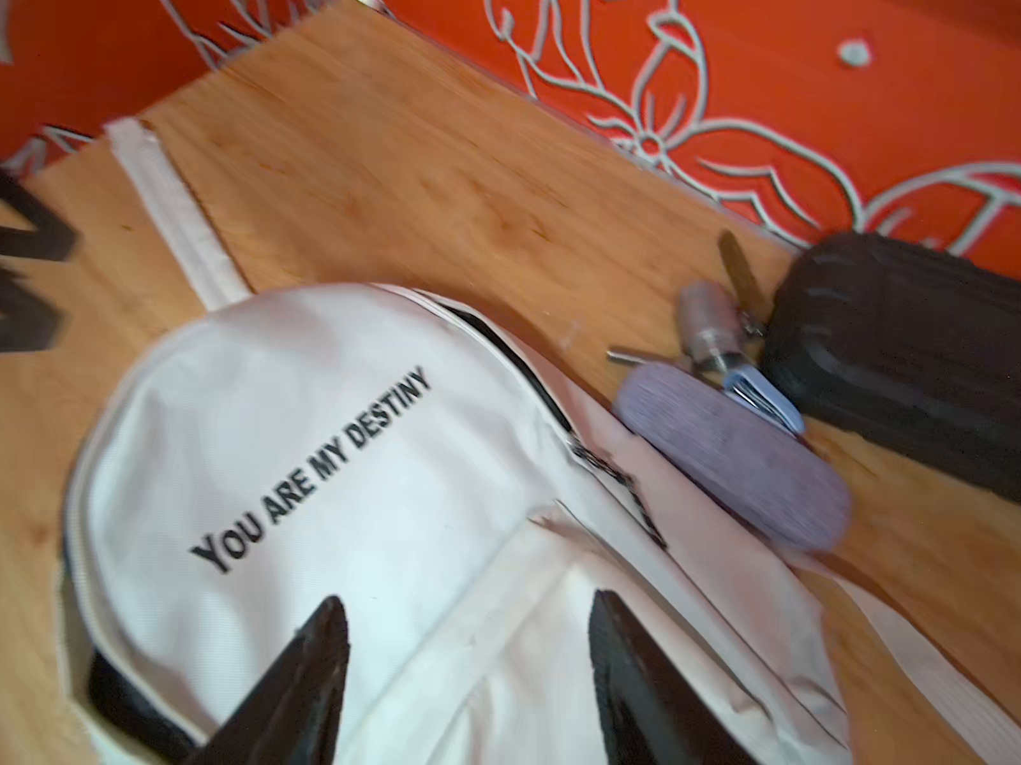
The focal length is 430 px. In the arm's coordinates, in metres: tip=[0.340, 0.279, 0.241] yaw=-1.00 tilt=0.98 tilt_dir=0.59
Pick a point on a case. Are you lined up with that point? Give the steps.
Case: at (933, 354)
Spot straight below the gripper: (474, 621)
Error right in the image ≈ 0.310 m
Error up in the image ≈ 0.144 m
Image right, in the arm's axes = (cos(yaw), sin(yaw)) = (cos(-1.00), sin(-1.00)) = (0.540, -0.841)
Image up, in the arm's axes = (-sin(yaw), cos(yaw)) = (0.841, 0.540)
Move = error right * image right + error up * image up = 0.310 * (0.540, -0.841) + 0.144 * (0.841, 0.540) = (0.289, -0.183) m
New position = tip + move = (0.340, 0.279) + (0.289, -0.183) = (0.629, 0.096) m
Distance to move = sqrt(0.289^2 + (-0.183)^2) = 0.342 m
Lined up (within 0.02 m)? 0.342 >= 0.02, so no
